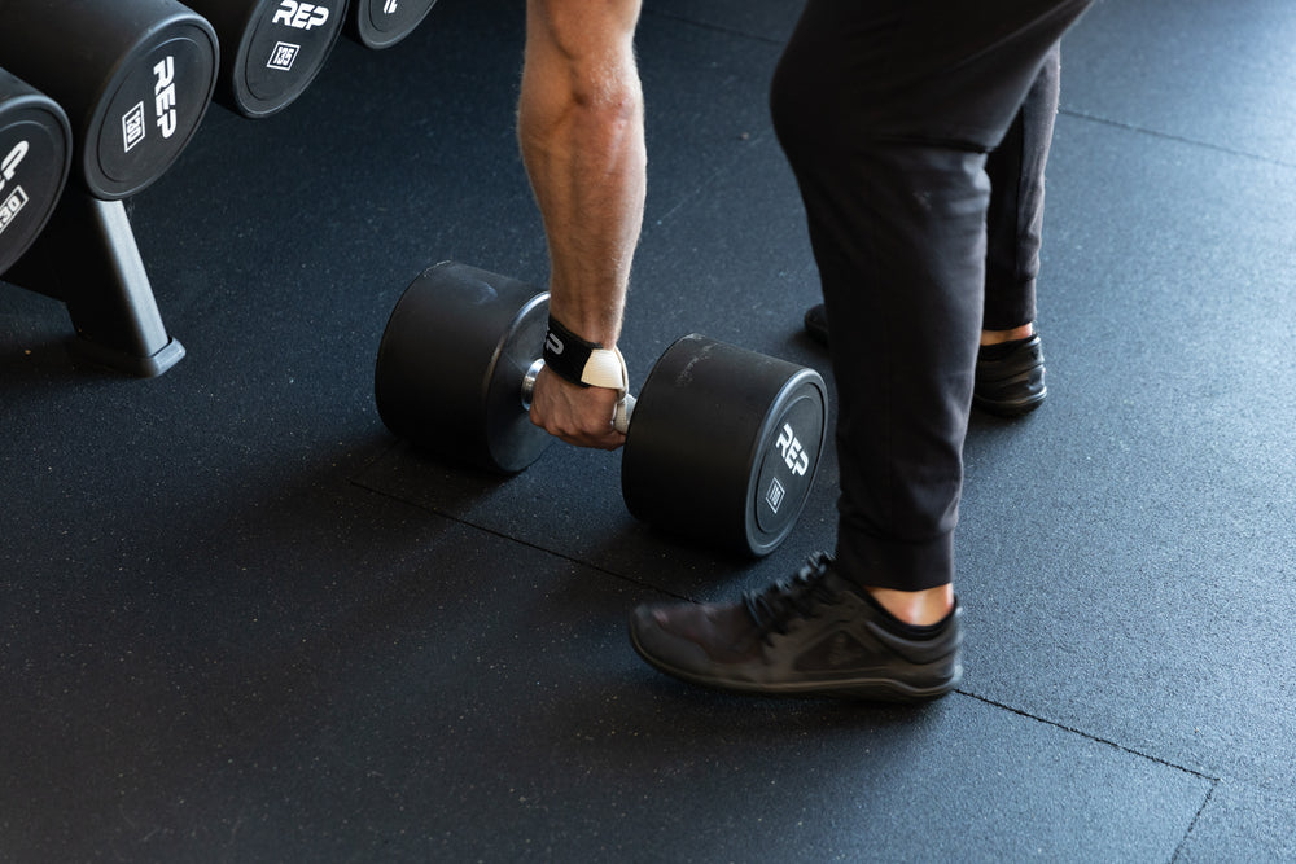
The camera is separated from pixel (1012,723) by 183 centimeters.
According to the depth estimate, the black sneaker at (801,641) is 182 centimeters from the camera.
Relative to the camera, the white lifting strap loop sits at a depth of 184 centimeters.
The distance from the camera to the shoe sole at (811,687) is 182 centimeters.
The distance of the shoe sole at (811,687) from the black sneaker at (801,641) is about 4 centimeters.
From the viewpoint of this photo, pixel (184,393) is 217 centimeters away.
